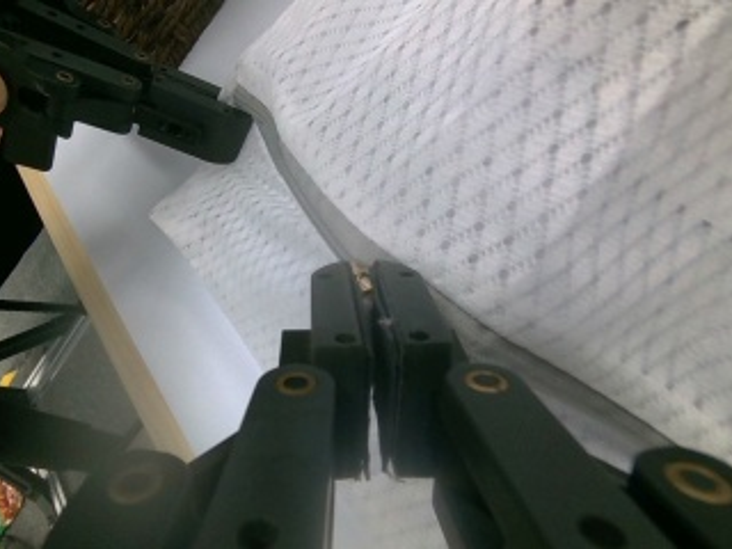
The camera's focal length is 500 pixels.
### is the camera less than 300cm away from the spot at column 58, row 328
yes

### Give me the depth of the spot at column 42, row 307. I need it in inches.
56.7in

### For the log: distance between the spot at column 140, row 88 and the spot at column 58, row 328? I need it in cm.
150.7cm

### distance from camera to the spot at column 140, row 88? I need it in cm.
15.9cm

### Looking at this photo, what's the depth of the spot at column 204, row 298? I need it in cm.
22.1cm

